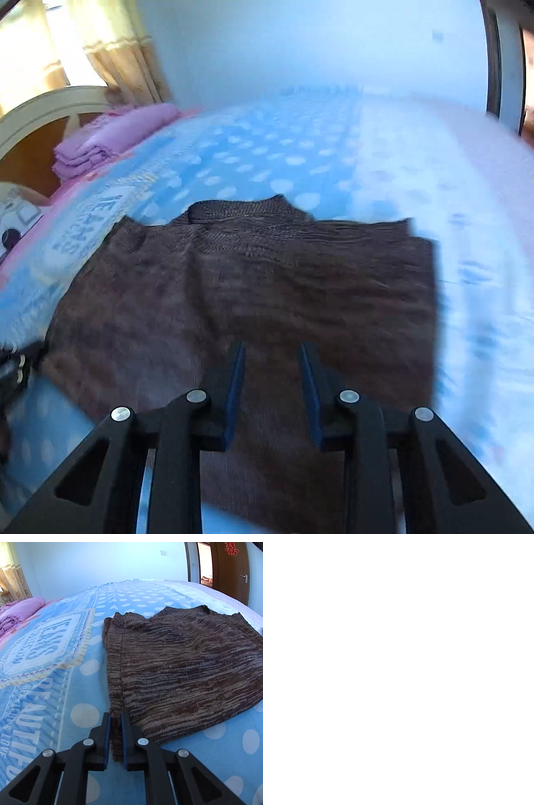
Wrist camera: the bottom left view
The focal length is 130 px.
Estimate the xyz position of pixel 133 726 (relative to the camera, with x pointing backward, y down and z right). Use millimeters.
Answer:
(-91, 39, 2)

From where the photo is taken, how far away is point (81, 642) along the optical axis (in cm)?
22.5

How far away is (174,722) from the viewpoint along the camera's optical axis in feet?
0.358

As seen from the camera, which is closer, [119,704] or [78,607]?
[119,704]

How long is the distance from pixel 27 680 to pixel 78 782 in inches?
8.04

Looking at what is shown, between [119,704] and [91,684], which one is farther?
[91,684]

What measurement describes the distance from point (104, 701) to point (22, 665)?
0.723ft

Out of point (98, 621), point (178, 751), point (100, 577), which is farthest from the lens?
point (100, 577)

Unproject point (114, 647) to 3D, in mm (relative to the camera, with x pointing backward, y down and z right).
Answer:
(-185, -37, -24)

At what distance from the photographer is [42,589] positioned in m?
1.430

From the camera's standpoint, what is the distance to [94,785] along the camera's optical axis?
0.073m

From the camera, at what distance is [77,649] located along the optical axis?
211 millimetres

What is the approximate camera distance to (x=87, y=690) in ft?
0.476

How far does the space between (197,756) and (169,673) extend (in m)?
0.094

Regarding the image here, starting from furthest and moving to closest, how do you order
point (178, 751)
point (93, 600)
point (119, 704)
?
point (93, 600) > point (119, 704) > point (178, 751)

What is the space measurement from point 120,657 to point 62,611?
431 millimetres

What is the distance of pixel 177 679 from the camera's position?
0.475 feet

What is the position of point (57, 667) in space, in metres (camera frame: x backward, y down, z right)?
(-0.180, -0.011, -0.113)

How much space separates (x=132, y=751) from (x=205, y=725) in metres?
0.080

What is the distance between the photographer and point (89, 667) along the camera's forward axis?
0.566 ft

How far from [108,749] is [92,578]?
2.195 meters

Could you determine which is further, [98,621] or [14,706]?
[98,621]

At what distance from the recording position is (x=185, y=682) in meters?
0.141
